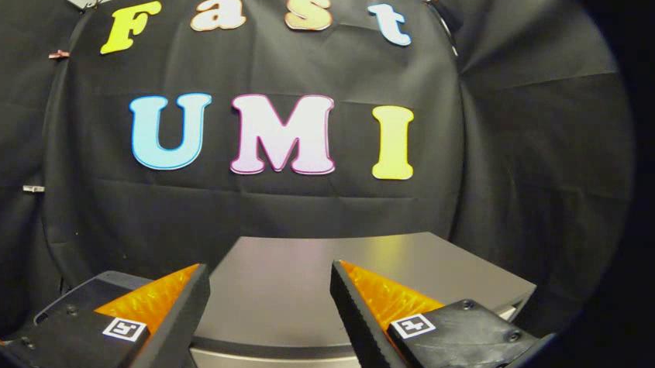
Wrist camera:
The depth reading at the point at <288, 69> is 79.7cm.
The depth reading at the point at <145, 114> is 69.1cm.
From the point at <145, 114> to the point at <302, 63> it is 60.8cm.
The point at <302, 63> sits 80.4cm from the camera.
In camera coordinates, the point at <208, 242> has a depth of 78.3cm.
